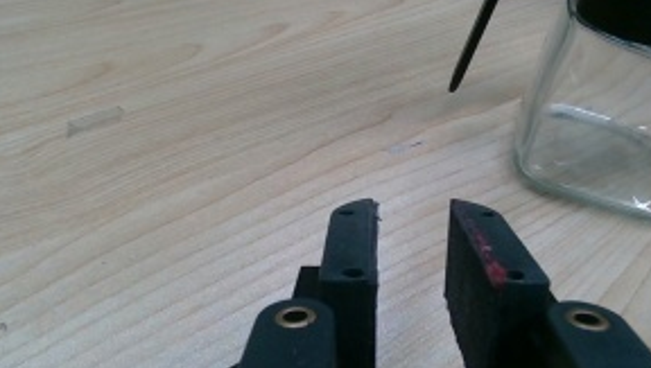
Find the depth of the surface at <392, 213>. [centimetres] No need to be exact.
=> The camera is 18 centimetres from the surface at <392, 213>.
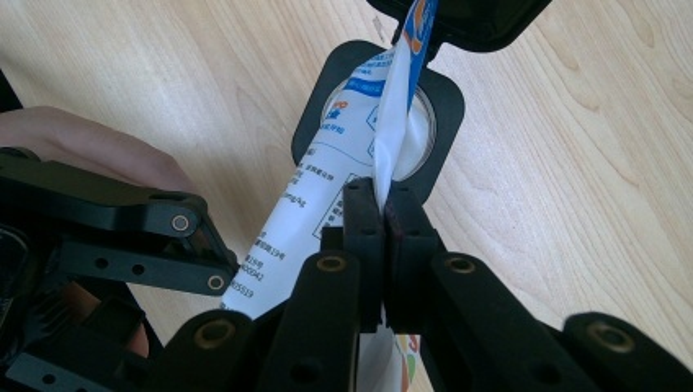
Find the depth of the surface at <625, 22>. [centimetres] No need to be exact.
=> The camera is 26 centimetres from the surface at <625, 22>.
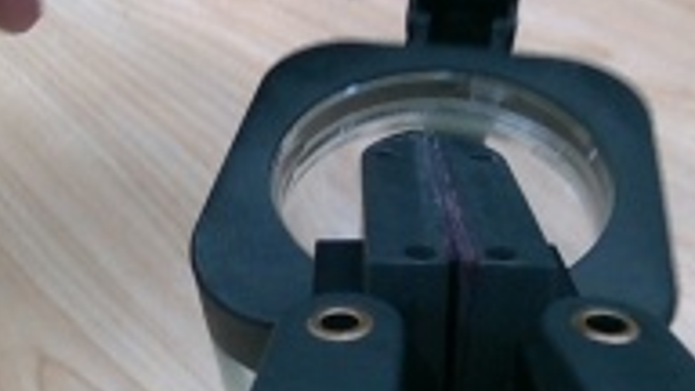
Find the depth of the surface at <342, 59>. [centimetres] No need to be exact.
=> The camera is 16 centimetres from the surface at <342, 59>.
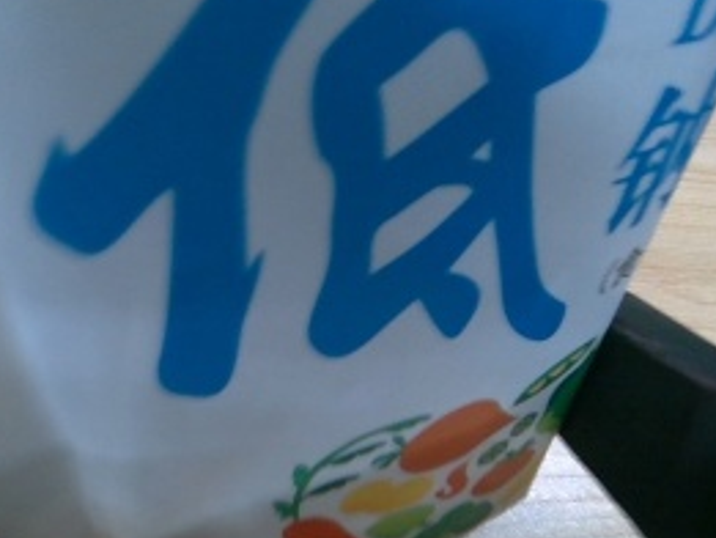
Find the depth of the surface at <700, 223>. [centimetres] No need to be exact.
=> The camera is 20 centimetres from the surface at <700, 223>.
